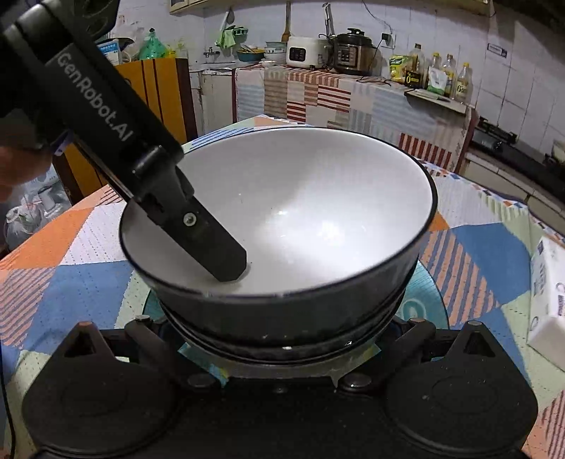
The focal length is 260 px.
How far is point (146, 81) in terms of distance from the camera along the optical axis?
49.6 cm

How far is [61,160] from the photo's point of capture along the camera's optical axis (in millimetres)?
388

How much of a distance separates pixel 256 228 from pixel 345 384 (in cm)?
11.8

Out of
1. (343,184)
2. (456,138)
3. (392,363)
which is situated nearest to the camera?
(392,363)

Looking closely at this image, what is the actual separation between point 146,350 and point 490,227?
17.59 inches

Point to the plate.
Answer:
[424, 297]

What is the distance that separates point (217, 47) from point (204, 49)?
0.732 feet

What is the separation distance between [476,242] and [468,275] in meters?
0.079

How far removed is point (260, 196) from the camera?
0.522 feet

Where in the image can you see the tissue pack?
[547,300]

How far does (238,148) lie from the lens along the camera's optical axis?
0.151 m

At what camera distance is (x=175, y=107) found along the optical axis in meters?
0.586

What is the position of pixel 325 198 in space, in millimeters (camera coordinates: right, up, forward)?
(28, 27, 151)

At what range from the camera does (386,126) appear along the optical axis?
1073 millimetres

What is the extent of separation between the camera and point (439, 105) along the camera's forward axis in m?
0.835

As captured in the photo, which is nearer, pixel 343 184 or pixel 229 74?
pixel 343 184

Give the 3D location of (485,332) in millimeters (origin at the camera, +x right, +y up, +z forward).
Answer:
(74, -31, 69)

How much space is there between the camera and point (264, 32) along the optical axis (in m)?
1.501

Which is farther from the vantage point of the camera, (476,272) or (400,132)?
(400,132)
